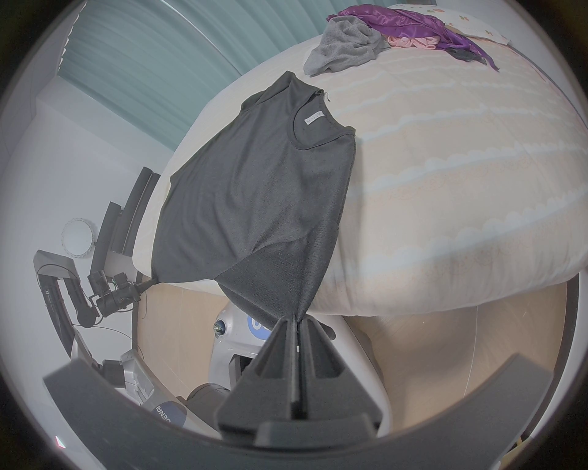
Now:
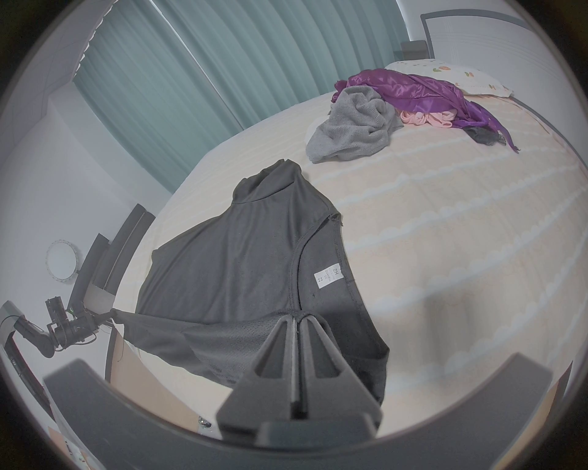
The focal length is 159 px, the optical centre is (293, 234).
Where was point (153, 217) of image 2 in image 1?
[160, 175]
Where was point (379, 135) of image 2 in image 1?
[364, 49]
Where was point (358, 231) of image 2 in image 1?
[344, 103]
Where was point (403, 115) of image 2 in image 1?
[390, 39]
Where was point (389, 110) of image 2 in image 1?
[374, 34]
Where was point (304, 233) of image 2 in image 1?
[302, 112]
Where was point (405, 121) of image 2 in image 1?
[392, 44]
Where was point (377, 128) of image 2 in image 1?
[362, 44]
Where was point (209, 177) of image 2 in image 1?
[216, 114]
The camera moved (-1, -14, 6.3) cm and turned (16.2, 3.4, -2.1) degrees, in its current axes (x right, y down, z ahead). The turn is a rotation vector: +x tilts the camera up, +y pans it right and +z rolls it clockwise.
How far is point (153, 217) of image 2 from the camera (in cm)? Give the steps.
Same point in image 1: (160, 175)
Lens distortion: too large to triangulate
Depth by eye ≈ 181.5 cm
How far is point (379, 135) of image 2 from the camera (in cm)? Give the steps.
Same point in image 1: (364, 49)
Lens distortion: too large to triangulate
Depth by eye ≈ 24.8 cm
